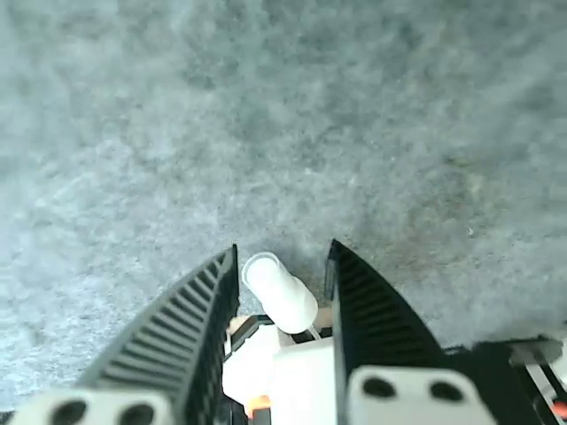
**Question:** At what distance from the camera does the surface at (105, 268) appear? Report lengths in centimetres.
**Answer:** 17.5 centimetres.

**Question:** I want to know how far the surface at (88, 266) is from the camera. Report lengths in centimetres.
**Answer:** 17.3 centimetres.

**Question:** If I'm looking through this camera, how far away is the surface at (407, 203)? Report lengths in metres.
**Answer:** 0.163 metres.

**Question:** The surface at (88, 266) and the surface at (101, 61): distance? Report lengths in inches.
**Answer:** 3.7 inches.

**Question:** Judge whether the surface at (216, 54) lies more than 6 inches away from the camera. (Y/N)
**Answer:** N.

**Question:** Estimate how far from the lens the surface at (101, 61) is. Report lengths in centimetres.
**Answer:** 11.7 centimetres.

